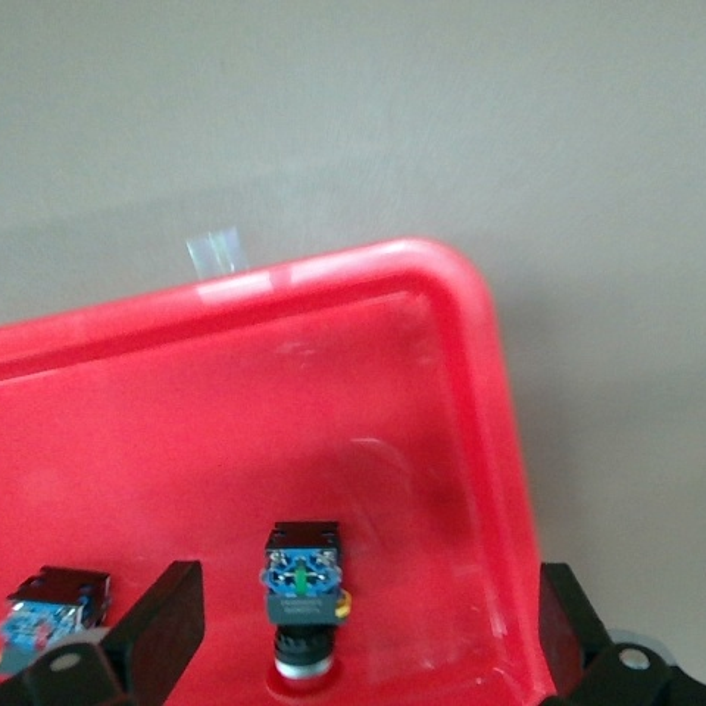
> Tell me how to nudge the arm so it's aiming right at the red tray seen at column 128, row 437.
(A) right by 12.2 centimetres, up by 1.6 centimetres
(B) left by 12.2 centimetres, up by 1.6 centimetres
B
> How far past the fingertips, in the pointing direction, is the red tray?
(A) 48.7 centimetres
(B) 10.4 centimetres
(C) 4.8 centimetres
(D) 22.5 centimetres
B
